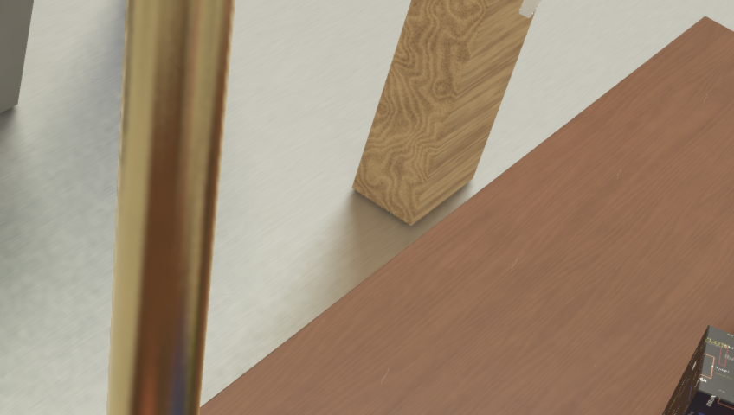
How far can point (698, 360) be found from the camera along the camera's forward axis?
1.103 meters

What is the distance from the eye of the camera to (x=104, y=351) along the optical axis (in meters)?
2.161

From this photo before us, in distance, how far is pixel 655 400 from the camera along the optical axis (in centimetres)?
136.2

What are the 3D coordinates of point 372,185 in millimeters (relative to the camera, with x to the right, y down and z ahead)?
(9, -34, 2540)

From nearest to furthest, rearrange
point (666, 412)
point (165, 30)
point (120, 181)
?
point (165, 30), point (120, 181), point (666, 412)

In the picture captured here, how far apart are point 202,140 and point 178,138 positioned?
1.3 cm

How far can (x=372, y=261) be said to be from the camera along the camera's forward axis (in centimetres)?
244.5

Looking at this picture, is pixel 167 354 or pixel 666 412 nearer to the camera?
pixel 167 354

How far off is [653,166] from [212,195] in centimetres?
86.4

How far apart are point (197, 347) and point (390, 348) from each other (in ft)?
1.445

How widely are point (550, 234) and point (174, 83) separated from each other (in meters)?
0.756

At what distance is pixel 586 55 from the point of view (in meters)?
3.073

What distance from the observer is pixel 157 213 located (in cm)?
84.0

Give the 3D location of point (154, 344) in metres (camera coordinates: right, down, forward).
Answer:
(-0.114, 0.073, 0.887)

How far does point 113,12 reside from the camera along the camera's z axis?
2.784 m

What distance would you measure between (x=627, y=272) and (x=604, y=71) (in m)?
1.600

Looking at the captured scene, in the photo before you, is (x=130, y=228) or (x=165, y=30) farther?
(x=130, y=228)

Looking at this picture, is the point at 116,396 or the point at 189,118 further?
the point at 116,396

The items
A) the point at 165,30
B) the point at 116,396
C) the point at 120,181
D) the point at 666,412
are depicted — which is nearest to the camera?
the point at 165,30

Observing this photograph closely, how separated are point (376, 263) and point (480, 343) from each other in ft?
3.561

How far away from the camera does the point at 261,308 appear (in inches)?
90.69

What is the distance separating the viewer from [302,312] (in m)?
2.318

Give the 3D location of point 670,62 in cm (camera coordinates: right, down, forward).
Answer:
(33.0, -15.8, 180.5)
